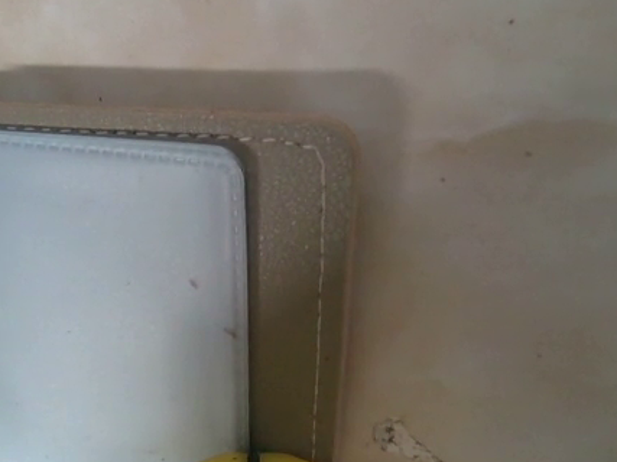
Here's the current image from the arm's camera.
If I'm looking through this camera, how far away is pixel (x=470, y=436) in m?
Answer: 0.084 m
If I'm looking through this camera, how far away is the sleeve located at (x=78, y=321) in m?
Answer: 0.087 m
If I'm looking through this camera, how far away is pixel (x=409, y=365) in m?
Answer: 0.084 m
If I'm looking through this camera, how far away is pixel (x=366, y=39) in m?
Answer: 0.075 m
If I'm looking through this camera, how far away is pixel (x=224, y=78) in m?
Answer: 0.080 m
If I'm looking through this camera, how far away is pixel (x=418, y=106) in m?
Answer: 0.075 m
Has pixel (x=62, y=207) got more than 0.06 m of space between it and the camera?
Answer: Yes
